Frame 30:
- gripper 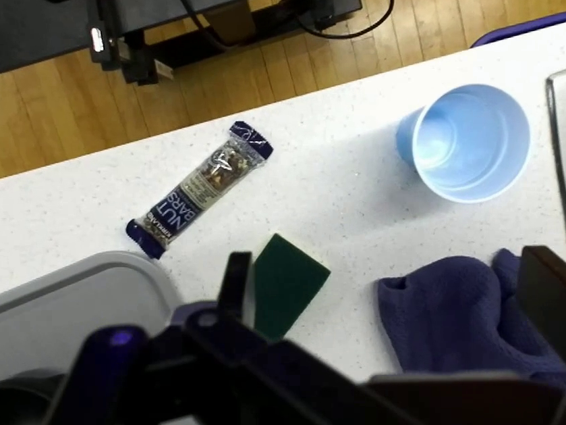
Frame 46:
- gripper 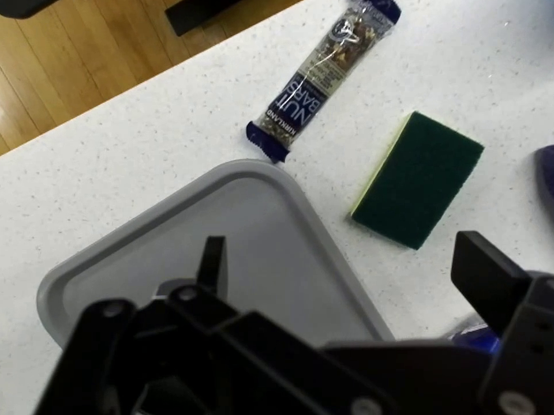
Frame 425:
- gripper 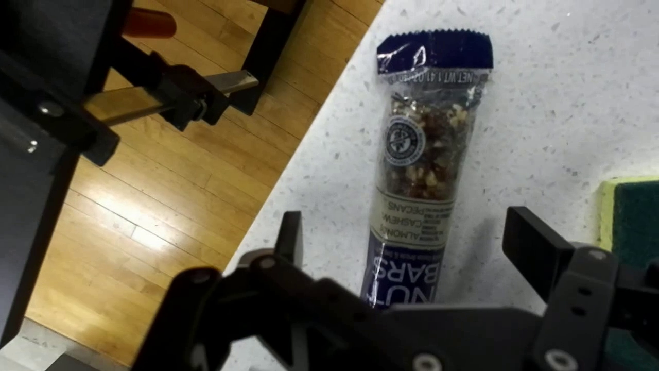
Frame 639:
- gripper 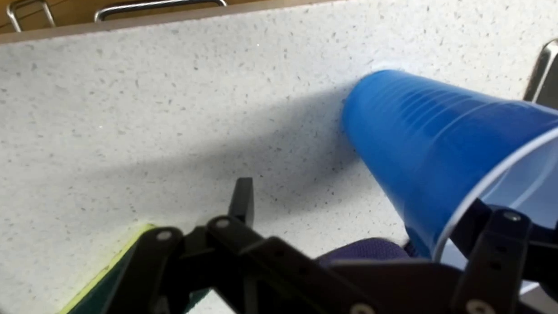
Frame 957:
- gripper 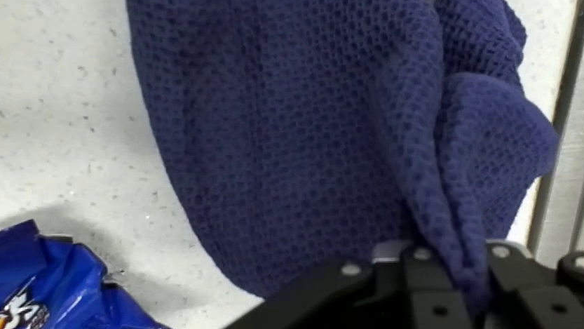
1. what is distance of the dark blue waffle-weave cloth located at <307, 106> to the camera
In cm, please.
18.6 centimeters
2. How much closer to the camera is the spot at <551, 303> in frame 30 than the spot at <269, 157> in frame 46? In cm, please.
23.8 centimeters
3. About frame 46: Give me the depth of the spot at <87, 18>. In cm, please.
115.9 centimeters
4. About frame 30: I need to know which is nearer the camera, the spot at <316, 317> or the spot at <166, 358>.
The spot at <166, 358>
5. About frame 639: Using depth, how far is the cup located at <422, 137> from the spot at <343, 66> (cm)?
8.2 centimeters
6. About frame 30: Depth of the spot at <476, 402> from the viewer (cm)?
8.6 centimeters
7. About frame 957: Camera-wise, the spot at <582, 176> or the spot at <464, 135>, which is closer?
The spot at <464, 135>
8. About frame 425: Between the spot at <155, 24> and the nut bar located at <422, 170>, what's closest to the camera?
The nut bar located at <422, 170>
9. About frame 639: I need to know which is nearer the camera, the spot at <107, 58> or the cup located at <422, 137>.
The cup located at <422, 137>
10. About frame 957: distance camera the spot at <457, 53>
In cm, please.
19.7 centimeters
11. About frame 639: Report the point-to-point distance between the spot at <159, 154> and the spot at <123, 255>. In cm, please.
7.4 centimeters
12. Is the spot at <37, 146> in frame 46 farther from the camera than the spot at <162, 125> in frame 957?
Yep
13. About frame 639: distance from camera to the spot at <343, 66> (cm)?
20.2 centimeters
